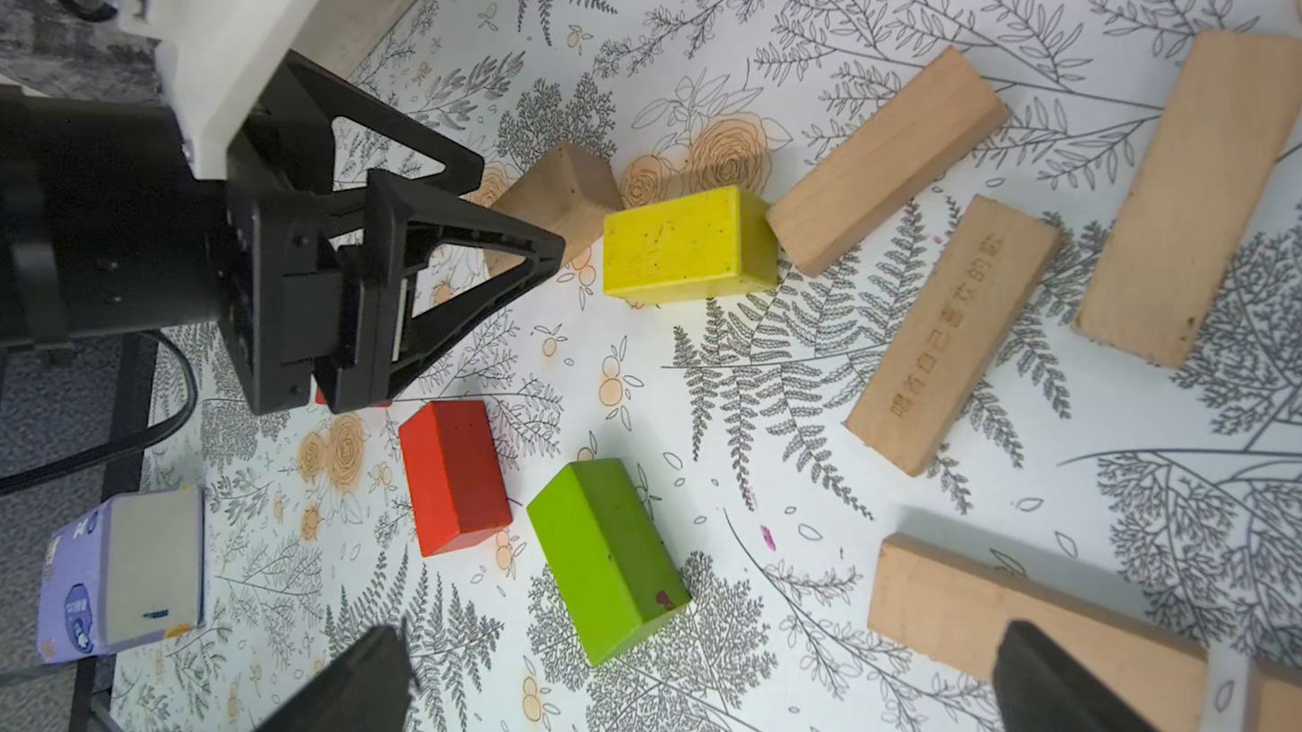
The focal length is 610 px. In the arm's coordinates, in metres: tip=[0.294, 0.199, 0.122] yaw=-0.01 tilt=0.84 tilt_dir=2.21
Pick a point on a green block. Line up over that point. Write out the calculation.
Green block: at (608, 560)
Going straight down, the gripper lands at: (888, 548)
Offset right in the picture ≈ -0.094 m
Offset up in the picture ≈ -0.011 m
Picture right, in the arm's axes = (cos(yaw), sin(yaw)) = (cos(-0.01), sin(-0.01)) = (1.000, -0.010)
Picture up, in the arm's axes = (-sin(yaw), cos(yaw)) = (0.010, 1.000)
Move = offset right * picture right + offset up * picture up = -0.094 * (1.000, -0.010) + (-0.011) * (0.010, 1.000) = (-0.094, -0.010) m
Target = tip + move = (0.294, 0.199) + (-0.094, -0.010) = (0.200, 0.189) m
Distance to move = sqrt((-0.094)^2 + (-0.010)^2) = 0.095 m
Lined up before moving (within 0.02 m)? 0.095 >= 0.02, so no
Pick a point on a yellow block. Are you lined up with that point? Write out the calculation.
Yellow block: at (687, 248)
Going straight down, the gripper lands at: (888, 548)
Offset right in the picture ≈ -0.061 m
Offset up in the picture ≈ 0.090 m
Picture right, in the arm's axes = (cos(yaw), sin(yaw)) = (cos(-0.01), sin(-0.01)) = (1.000, -0.010)
Picture up, in the arm's axes = (-sin(yaw), cos(yaw)) = (0.010, 1.000)
Move = offset right * picture right + offset up * picture up = -0.061 * (1.000, -0.010) + 0.090 * (0.010, 1.000) = (-0.060, 0.091) m
Target = tip + move = (0.294, 0.199) + (-0.060, 0.091) = (0.234, 0.290) m
Distance to move = sqrt((-0.060)^2 + 0.091^2) = 0.109 m
Lined up (within 0.02 m)? 0.109 >= 0.02, so no
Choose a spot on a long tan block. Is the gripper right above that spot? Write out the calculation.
Long tan block: at (1233, 106)
Going straight down, the gripper lands at: (888, 548)
Offset right in the picture ≈ 0.088 m
Offset up in the picture ≈ 0.105 m
Picture right, in the arm's axes = (cos(yaw), sin(yaw)) = (cos(-0.01), sin(-0.01)) = (1.000, -0.010)
Picture up, in the arm's axes = (-sin(yaw), cos(yaw)) = (0.010, 1.000)
Move = offset right * picture right + offset up * picture up = 0.088 * (1.000, -0.010) + 0.105 * (0.010, 1.000) = (0.089, 0.104) m
Target = tip + move = (0.294, 0.199) + (0.089, 0.104) = (0.383, 0.303) m
Distance to move = sqrt(0.089^2 + 0.104^2) = 0.137 m
Lined up (within 0.02 m)? 0.137 >= 0.02, so no
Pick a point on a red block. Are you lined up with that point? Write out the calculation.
Red block: at (452, 470)
Going straight down, the gripper lands at: (888, 548)
Offset right in the picture ≈ -0.191 m
Offset up in the picture ≈ 0.013 m
Picture right, in the arm's axes = (cos(yaw), sin(yaw)) = (cos(-0.01), sin(-0.01)) = (1.000, -0.010)
Picture up, in the arm's axes = (-sin(yaw), cos(yaw)) = (0.010, 1.000)
Move = offset right * picture right + offset up * picture up = -0.191 * (1.000, -0.010) + 0.013 * (0.010, 1.000) = (-0.191, 0.015) m
Target = tip + move = (0.294, 0.199) + (-0.191, 0.015) = (0.103, 0.214) m
Distance to move = sqrt((-0.191)^2 + 0.015^2) = 0.192 m
Lined up (within 0.02 m)? 0.192 >= 0.02, so no
